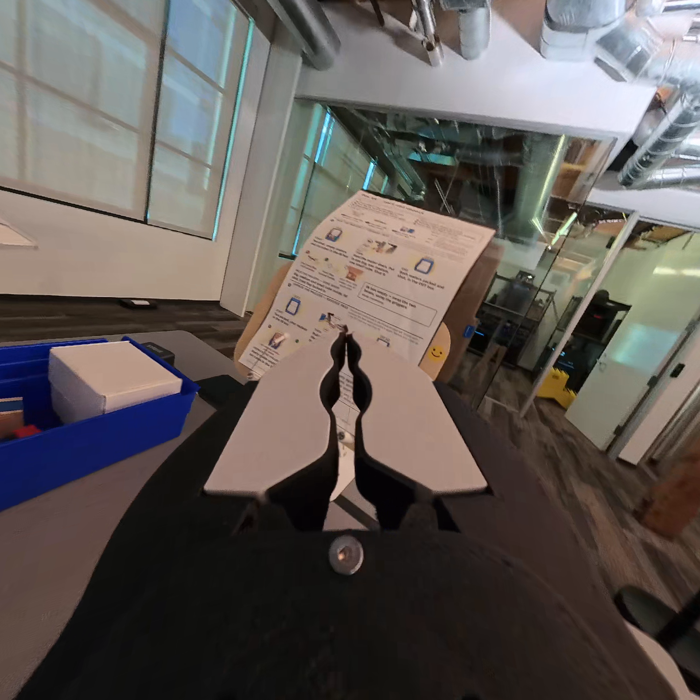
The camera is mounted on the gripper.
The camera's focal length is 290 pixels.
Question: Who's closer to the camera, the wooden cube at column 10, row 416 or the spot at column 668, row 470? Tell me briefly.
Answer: It looks like the wooden cube at column 10, row 416 is nearer.

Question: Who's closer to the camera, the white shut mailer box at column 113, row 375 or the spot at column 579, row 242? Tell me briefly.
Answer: It looks like the white shut mailer box at column 113, row 375 is nearer.

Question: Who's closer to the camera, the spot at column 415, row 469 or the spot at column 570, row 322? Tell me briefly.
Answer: It looks like the spot at column 415, row 469 is nearer.

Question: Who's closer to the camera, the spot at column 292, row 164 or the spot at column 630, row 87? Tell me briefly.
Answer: It looks like the spot at column 630, row 87 is nearer.

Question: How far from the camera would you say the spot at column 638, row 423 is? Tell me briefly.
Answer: That's 10.2 feet.

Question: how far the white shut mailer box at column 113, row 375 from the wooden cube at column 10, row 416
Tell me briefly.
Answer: Just about 0.4 feet.

